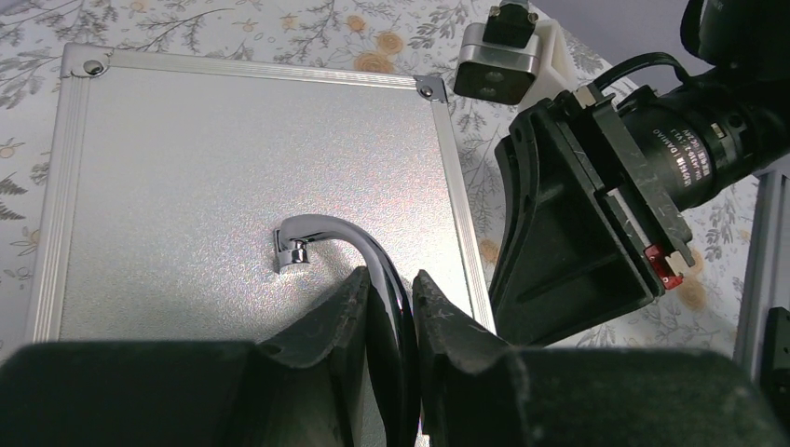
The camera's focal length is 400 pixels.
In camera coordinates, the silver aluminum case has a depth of 150 millimetres.
